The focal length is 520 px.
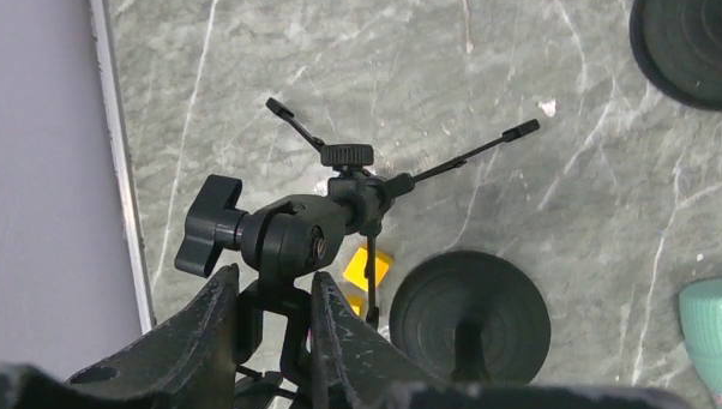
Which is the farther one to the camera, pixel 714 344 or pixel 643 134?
pixel 643 134

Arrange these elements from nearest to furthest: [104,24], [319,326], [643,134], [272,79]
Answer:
[319,326] → [643,134] → [272,79] → [104,24]

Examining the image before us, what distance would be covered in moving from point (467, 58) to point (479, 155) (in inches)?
2.68

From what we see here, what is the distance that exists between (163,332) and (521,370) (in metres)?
0.323

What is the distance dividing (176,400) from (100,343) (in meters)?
0.399

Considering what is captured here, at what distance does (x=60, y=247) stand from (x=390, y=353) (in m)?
0.374

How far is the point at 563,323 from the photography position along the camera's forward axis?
1.229ft

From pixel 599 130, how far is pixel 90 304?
0.402 meters

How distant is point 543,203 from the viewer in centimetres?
37.2

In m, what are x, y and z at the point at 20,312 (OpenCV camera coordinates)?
(-0.235, 0.075, 0.331)

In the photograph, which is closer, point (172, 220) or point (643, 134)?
point (643, 134)

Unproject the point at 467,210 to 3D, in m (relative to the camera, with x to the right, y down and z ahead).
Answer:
(0.074, 0.004, 0.380)

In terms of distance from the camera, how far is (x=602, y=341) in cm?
37.1

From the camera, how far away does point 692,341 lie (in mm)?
335

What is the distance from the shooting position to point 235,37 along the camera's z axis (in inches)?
15.70

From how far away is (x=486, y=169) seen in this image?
0.376 metres

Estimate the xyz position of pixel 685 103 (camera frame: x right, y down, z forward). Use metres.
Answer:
(0.204, -0.064, 0.354)

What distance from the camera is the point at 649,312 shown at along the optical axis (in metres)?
0.365

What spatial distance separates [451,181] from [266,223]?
0.250m

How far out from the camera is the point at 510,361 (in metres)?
0.366

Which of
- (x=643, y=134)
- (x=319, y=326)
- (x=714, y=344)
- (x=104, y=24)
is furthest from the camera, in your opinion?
(x=104, y=24)

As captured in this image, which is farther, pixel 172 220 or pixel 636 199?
pixel 172 220

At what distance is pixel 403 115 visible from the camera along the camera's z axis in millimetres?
383
